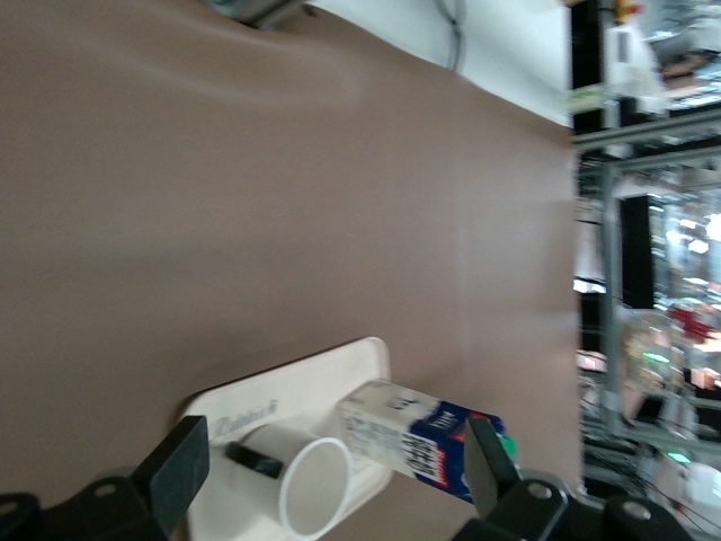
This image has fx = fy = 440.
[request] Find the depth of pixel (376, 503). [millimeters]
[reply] 629 millimeters
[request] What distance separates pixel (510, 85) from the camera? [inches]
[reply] 39.5 inches
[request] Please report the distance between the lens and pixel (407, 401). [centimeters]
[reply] 54.6 centimeters
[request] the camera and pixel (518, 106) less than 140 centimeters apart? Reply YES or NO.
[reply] YES
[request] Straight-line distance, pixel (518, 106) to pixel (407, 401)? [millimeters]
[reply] 811 millimeters
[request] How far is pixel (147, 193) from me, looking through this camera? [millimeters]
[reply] 386 millimeters
